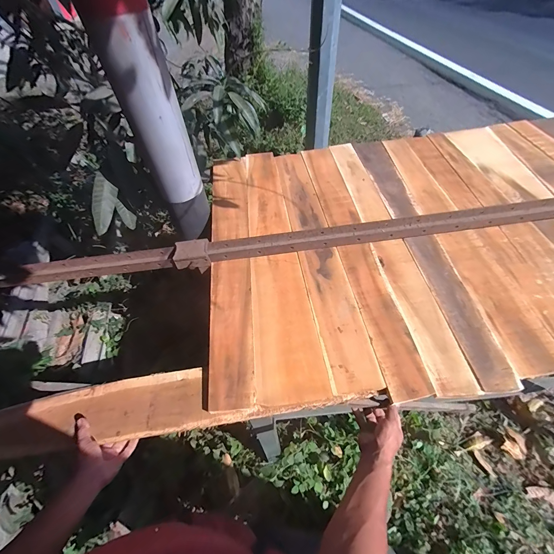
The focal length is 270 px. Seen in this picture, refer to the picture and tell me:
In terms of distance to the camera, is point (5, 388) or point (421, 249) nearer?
point (421, 249)

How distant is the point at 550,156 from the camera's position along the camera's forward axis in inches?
42.48

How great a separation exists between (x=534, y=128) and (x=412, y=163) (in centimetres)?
63.0

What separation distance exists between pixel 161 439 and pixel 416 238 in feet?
4.391

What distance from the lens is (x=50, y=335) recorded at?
1.624 m

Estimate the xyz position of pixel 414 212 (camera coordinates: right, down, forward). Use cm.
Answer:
(46.7, -21.8, 92.5)

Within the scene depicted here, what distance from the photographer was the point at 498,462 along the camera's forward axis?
113.6 centimetres

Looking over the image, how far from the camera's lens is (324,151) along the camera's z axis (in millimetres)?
1198

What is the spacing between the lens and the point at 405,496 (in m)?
1.085

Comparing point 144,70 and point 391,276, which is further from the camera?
point 391,276

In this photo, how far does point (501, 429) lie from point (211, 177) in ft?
5.514

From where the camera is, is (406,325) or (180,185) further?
(180,185)

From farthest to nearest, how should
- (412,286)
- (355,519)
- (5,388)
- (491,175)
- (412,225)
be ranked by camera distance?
(5,388) > (491,175) > (412,225) > (412,286) > (355,519)

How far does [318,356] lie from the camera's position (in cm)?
64.4

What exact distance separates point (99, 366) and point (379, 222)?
1555 mm

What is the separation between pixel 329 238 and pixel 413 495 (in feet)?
3.538

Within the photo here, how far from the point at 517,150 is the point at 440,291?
0.862 metres

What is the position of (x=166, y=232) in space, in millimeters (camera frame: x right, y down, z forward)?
(-918, -372, 2262)

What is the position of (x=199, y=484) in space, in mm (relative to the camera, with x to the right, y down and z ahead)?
(-312, 836, 1102)

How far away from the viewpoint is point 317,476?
42.64 inches

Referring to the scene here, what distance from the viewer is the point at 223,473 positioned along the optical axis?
3.706 feet

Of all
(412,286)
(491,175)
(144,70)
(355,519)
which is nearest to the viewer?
(355,519)

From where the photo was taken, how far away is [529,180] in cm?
99.4
